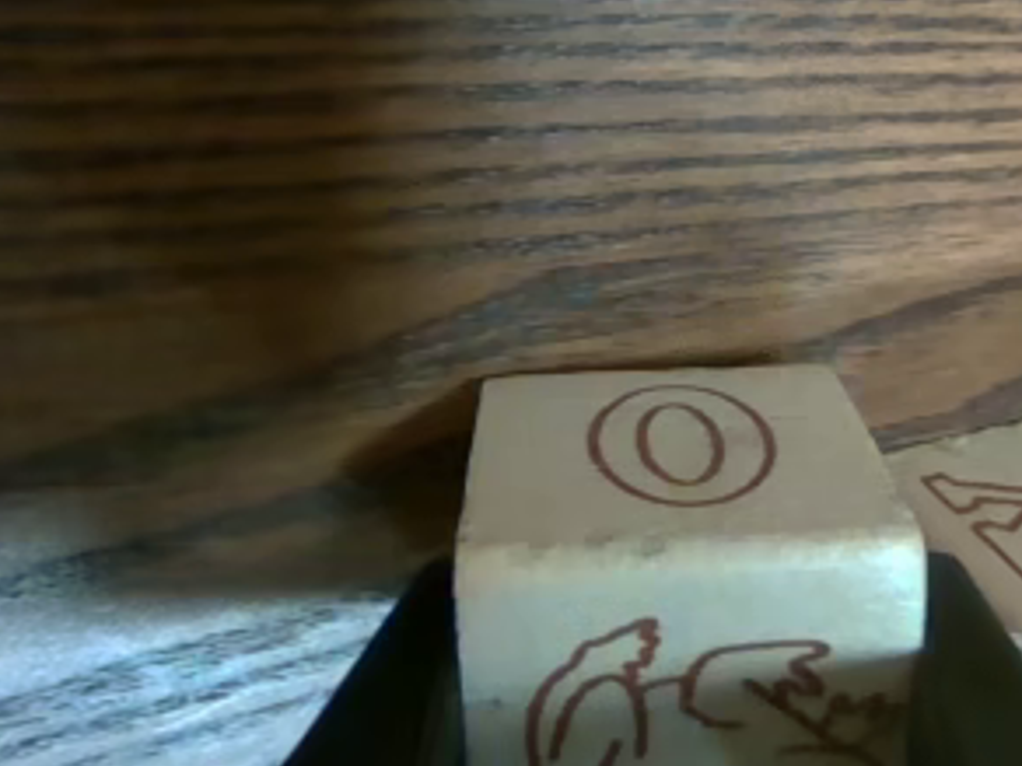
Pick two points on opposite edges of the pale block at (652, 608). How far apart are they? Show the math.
True size ~ 3.1 cm
Opposite edges: (460, 608), (922, 608)
Apparent size = 922 - 460 = 462 px
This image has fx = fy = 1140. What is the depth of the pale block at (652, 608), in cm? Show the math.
Depth = focal length * true size / apparent size = 1140 * 3.1 / 462 = 7.6 cm
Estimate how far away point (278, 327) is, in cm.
9.1
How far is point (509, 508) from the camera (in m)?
0.08
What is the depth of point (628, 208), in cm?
9.8
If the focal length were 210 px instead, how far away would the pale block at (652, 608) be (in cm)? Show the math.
Depth = focal length * true size / apparent size = 210 * 3.1 / 462 = 1.4 cm
